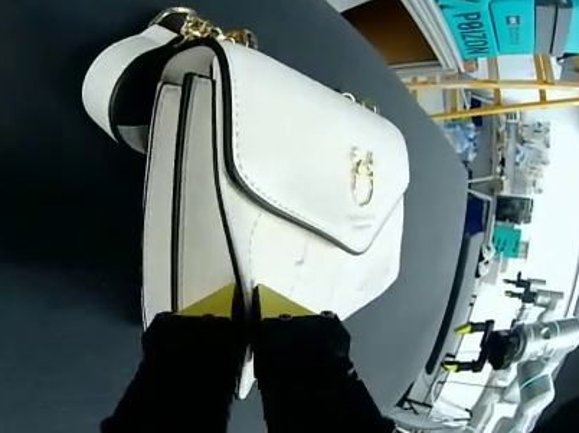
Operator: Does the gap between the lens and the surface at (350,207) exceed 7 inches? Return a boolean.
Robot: false
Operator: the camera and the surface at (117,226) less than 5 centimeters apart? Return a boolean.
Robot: false
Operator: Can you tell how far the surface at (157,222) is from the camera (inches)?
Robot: 4.2 inches
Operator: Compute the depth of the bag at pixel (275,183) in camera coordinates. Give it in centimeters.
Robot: 10.6 centimeters
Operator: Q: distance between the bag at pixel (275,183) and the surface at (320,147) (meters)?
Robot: 0.031 meters
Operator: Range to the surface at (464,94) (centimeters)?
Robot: 382.9 centimeters
